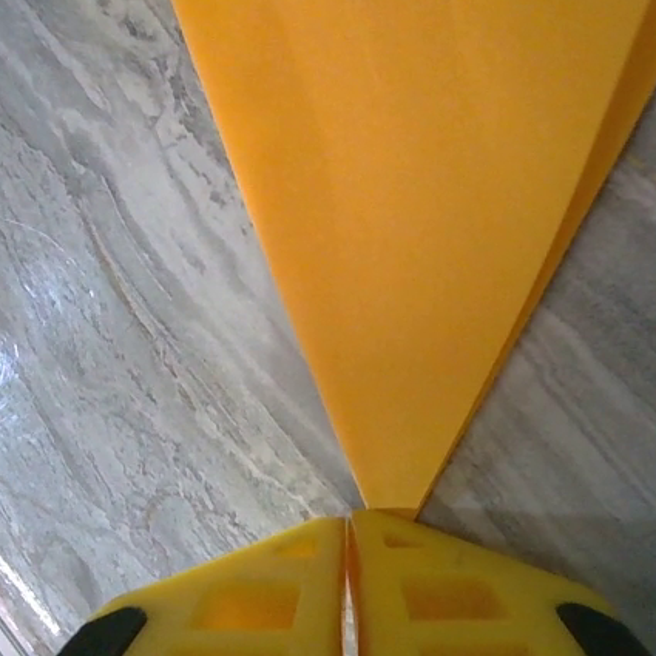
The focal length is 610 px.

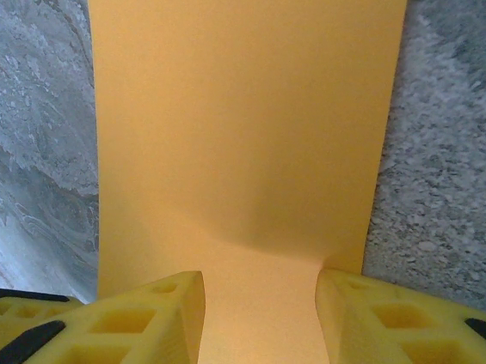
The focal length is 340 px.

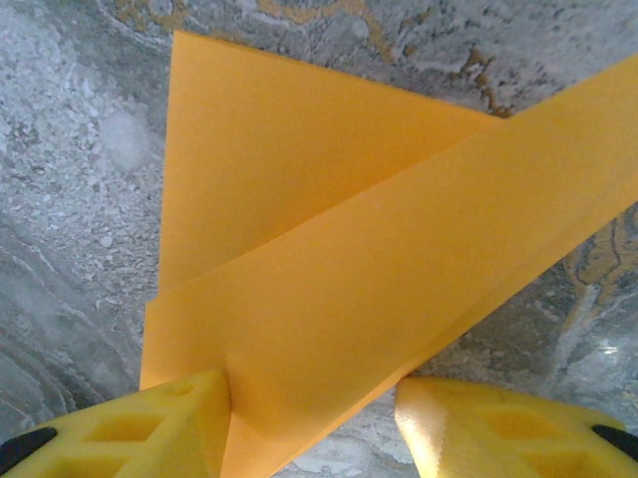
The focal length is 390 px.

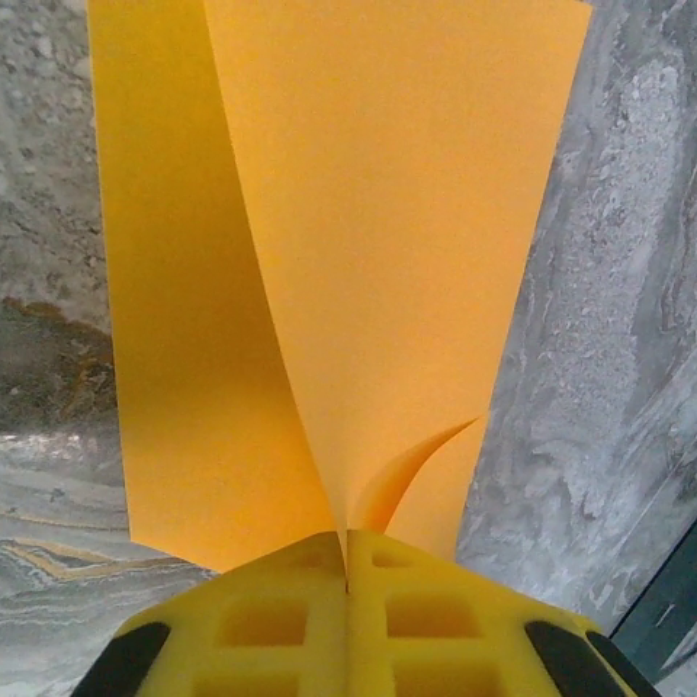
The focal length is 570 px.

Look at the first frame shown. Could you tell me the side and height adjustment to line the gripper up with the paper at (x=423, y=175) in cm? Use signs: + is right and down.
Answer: 0.7, -5.7
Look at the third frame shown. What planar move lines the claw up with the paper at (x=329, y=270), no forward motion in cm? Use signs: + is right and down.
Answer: 0.1, -3.3
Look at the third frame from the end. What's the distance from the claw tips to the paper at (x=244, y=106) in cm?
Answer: 4.9
